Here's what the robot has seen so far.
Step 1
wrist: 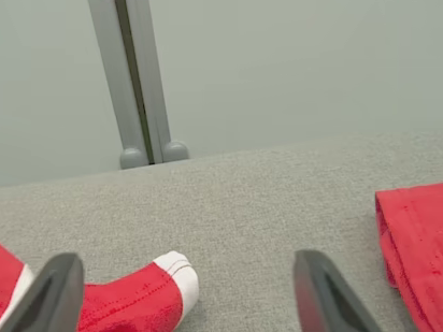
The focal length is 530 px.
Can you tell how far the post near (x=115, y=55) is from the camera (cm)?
approx. 79.8 centimetres

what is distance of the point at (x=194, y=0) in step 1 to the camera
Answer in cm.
approx. 77.1 centimetres

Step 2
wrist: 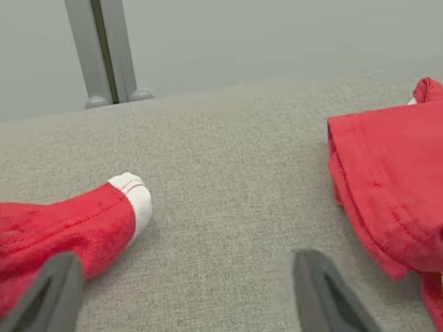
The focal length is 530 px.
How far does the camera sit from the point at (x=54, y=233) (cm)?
approx. 23.9 centimetres

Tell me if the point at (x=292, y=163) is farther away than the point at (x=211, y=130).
no

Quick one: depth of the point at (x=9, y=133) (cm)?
approx. 42.7 centimetres

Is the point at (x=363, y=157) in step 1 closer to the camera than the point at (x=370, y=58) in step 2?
yes

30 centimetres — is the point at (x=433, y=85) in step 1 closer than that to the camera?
no

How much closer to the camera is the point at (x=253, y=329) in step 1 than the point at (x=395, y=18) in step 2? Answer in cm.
58.7 centimetres

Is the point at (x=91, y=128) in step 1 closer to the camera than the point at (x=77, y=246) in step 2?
no

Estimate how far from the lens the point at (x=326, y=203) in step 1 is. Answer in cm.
approx. 37.0 centimetres

